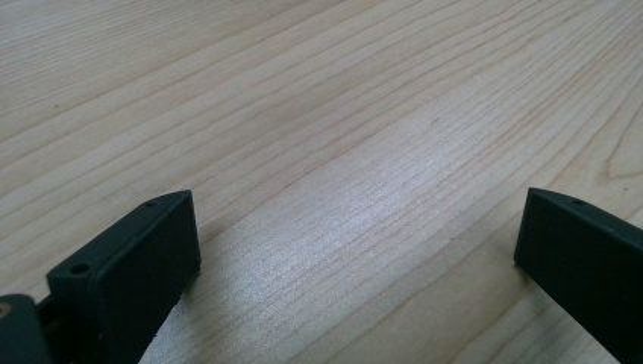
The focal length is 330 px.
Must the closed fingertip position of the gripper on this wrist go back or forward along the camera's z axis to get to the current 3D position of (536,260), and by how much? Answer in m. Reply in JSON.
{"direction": "back", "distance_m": 0.027}

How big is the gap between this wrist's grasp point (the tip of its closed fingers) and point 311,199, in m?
0.018

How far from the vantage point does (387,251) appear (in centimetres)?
11.6

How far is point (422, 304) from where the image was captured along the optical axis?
108 millimetres

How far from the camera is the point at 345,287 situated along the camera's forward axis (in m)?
0.111

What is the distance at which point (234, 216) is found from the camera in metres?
0.122

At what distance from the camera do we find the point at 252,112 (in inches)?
5.65

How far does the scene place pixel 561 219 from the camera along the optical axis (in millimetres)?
77

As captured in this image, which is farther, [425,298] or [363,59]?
[363,59]

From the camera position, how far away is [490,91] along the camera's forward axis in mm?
151

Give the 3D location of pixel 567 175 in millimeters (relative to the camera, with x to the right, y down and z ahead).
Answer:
(98, -3, 131)

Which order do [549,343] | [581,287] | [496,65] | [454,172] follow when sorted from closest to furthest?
[581,287] → [549,343] → [454,172] → [496,65]

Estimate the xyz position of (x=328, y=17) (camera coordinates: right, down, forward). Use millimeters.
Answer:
(4, -88, 176)

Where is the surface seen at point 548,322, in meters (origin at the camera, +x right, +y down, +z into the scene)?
(0.072, 0.044, 0.103)

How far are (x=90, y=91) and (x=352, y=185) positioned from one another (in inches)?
4.99

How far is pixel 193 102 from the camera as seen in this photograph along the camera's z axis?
0.146 m

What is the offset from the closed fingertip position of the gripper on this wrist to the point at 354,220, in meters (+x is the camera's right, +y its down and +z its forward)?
(0.002, 0.007, 0.008)

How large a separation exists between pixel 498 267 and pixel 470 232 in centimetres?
1.4

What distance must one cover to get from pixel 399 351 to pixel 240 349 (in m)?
0.050

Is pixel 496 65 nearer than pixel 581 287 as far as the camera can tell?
No

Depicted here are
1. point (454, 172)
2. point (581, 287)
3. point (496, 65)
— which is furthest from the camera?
point (496, 65)

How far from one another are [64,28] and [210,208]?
138mm

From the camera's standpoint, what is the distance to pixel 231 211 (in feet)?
0.402

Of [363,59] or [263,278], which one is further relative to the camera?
[363,59]

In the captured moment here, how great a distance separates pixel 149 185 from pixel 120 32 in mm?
98

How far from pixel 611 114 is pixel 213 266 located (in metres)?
0.179

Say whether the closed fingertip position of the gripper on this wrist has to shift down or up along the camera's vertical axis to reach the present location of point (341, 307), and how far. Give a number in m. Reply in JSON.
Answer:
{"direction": "down", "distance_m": 0.033}
